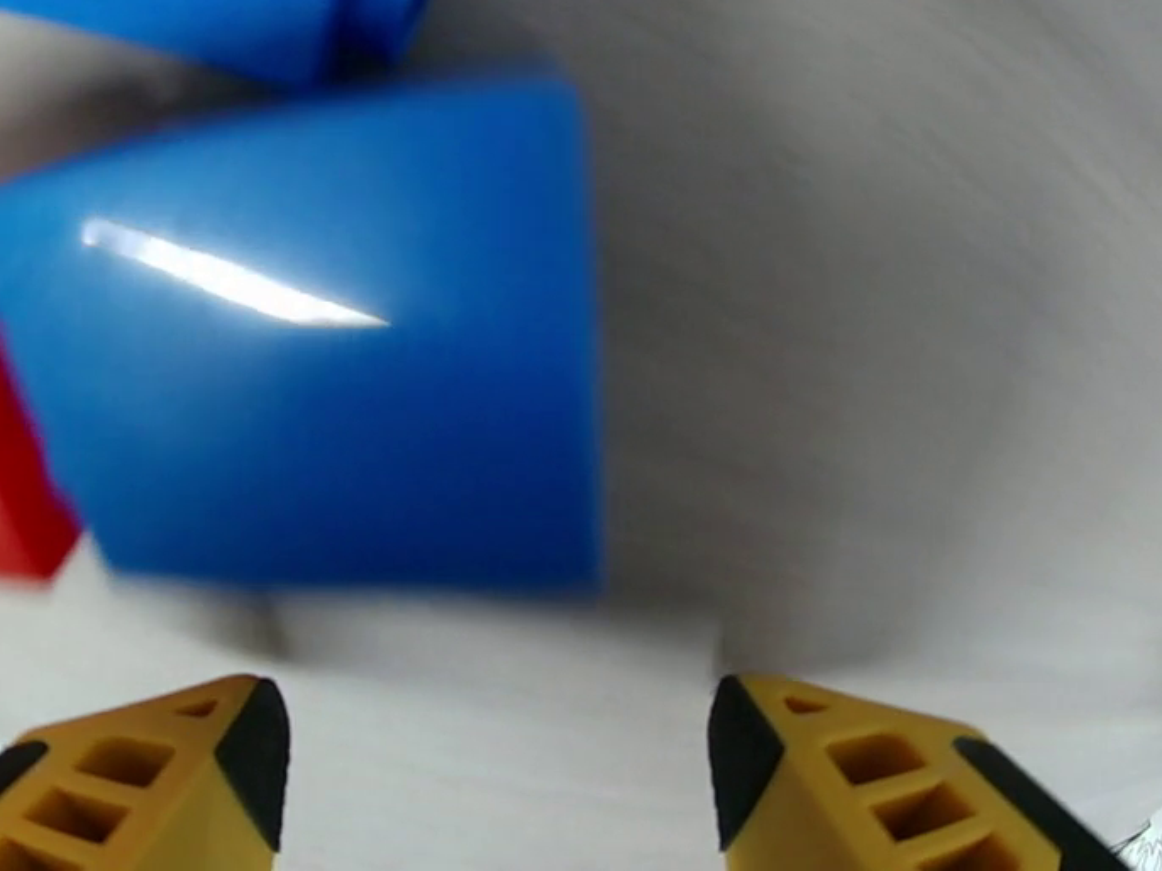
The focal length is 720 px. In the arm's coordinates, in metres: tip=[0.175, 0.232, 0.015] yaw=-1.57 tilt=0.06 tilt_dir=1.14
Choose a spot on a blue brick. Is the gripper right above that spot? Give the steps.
Blue brick: pixel (312, 366)
Where the gripper would land: (527, 681)
Gap right in the image ~ -0.011 m
Gap up in the image ~ 0.066 m
Image right, in the arm's axes = (cos(yaw), sin(yaw)) = (cos(-1.57), sin(-1.57)) = (0.001, -1.000)
Image up, in the arm's axes = (-sin(yaw), cos(yaw)) = (1.000, 0.001)
Move = gap right * image right + gap up * image up = -0.011 * (0.001, -1.000) + 0.066 * (1.000, 0.001) = (0.066, 0.011) m
New position = tip + move = (0.175, 0.232) + (0.066, 0.011) = (0.241, 0.243) m
Distance to move = sqrt(0.066**2 + 0.011**2) = 0.067 m
Lined up (within 0.02 m)? 0.067 >= 0.02, so no
